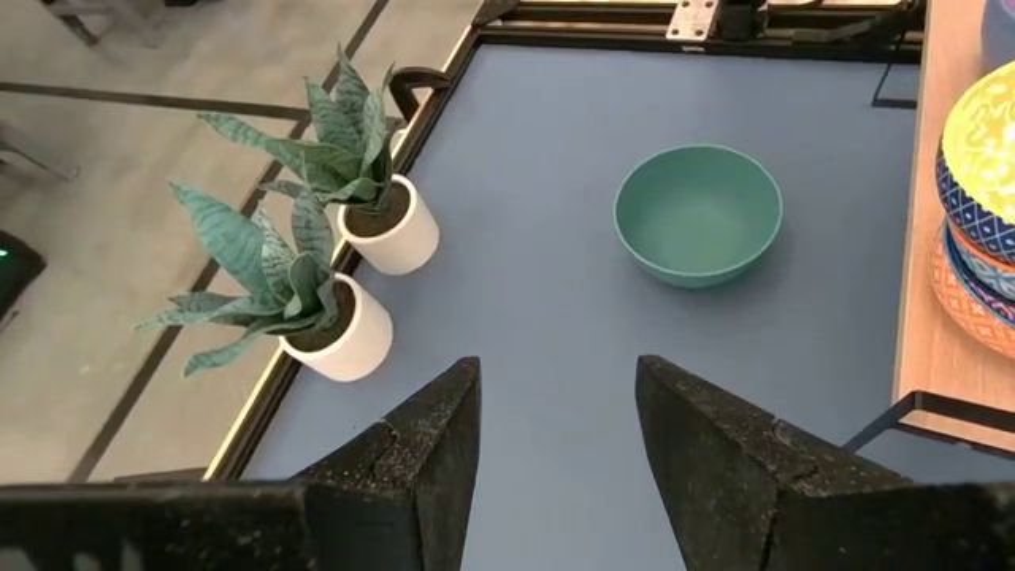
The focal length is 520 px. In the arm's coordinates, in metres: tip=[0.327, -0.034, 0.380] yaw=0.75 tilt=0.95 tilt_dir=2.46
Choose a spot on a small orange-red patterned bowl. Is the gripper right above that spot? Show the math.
Small orange-red patterned bowl: at (974, 318)
Going straight down, the gripper lands at: (614, 565)
Gap right in the image ≈ 0.205 m
Gap up in the image ≈ 0.092 m
Image right, in the arm's axes = (cos(yaw), sin(yaw)) = (cos(0.75), sin(0.75)) = (0.732, 0.682)
Image up, in the arm's axes = (-sin(yaw), cos(yaw)) = (-0.682, 0.732)
Move = gap right × image right + gap up × image up = 0.205 × (0.732, 0.682) + 0.092 × (-0.682, 0.732) = (0.087, 0.207) m
New position = tip + move = (0.327, -0.034) + (0.087, 0.207) = (0.414, 0.173) m
Distance to move = √(0.087² + 0.207²) = 0.225 m
Lined up (within 0.02 m)? 0.225 ≥ 0.02, so no
